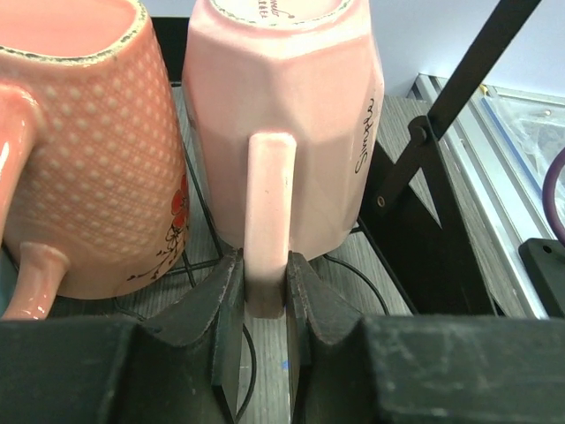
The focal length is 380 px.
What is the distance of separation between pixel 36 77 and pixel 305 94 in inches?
2.88

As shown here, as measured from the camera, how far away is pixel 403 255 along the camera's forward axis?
196 millimetres

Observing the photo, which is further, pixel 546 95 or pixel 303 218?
pixel 546 95

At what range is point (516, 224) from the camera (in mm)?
290

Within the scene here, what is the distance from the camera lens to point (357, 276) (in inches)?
8.09

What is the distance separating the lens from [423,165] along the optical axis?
165 millimetres

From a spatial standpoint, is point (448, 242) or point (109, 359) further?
point (448, 242)

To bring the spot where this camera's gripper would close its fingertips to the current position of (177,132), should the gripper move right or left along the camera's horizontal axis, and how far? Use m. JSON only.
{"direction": "left", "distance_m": 0.032}

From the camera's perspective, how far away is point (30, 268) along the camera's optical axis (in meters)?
0.130

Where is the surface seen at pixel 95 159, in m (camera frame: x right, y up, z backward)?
(-0.056, 0.016, -0.113)

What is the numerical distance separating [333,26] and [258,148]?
0.042m

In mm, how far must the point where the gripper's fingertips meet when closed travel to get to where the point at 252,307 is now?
22

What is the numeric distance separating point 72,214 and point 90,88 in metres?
0.043

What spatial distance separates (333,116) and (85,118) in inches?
2.92

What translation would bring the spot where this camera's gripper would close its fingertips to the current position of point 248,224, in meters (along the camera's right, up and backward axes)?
(-0.004, 0.015, 0.023)

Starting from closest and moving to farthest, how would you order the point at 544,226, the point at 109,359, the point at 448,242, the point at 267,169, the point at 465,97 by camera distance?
the point at 109,359 < the point at 267,169 < the point at 465,97 < the point at 448,242 < the point at 544,226

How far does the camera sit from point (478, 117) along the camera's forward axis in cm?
37.9

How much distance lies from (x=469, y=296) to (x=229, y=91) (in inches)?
4.90

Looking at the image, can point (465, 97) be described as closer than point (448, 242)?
Yes

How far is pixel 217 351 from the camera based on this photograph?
0.077 meters

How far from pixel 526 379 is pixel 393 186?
16.2 cm

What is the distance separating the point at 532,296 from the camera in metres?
0.249

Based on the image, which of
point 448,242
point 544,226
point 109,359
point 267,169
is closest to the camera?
point 109,359

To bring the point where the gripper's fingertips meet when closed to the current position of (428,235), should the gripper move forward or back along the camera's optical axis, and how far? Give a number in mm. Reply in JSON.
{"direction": "forward", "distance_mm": 27}

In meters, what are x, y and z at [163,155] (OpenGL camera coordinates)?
(-0.042, 0.020, -0.134)

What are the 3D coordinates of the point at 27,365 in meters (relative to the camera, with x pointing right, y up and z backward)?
(-0.022, -0.013, -0.031)

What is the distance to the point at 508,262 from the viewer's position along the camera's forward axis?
26.5 centimetres
